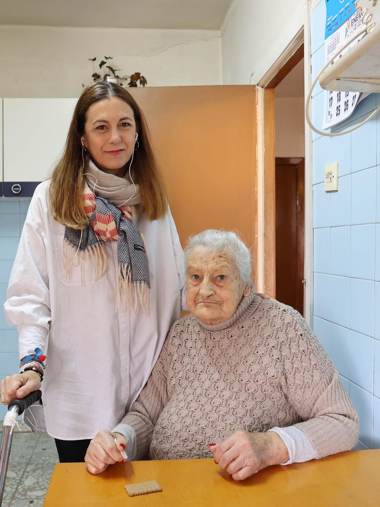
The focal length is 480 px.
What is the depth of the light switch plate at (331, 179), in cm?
159.4
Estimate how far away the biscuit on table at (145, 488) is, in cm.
103.0
